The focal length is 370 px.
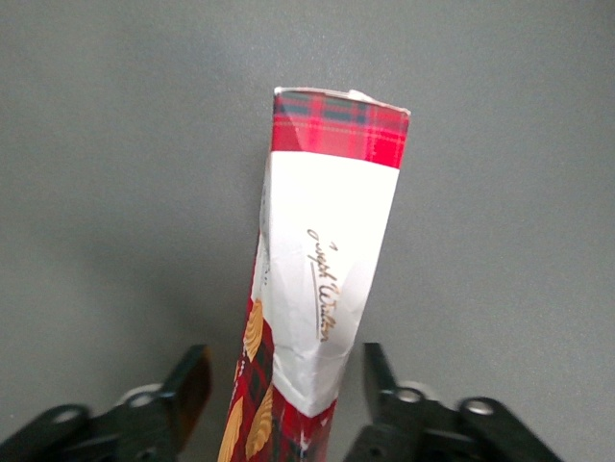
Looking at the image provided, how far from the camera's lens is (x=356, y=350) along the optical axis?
0.726 feet

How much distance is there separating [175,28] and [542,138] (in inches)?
8.42

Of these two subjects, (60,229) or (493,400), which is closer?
(493,400)

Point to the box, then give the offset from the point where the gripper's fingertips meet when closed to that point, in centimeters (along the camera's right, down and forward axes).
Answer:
[327,241], offset (1.7, -5.1, -5.4)

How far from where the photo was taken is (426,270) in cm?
21.8

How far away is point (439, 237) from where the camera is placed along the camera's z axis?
21.7 cm

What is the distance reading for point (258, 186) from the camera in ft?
0.682

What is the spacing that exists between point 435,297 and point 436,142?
0.295 ft

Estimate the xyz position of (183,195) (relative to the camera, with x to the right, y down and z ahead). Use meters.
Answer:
(-0.070, -0.022, 0.206)

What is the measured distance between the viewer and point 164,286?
21.0cm

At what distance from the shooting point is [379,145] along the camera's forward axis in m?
0.110

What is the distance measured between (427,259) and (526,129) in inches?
3.69

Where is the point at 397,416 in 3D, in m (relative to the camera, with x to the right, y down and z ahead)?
(0.024, 0.049, 0.101)

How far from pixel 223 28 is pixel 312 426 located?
195 millimetres

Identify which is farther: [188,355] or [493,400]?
[188,355]

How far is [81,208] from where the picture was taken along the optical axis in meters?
0.203

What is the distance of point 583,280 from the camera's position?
0.225 m

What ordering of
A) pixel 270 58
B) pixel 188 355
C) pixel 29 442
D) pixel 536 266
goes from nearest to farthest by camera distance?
pixel 29 442
pixel 188 355
pixel 270 58
pixel 536 266
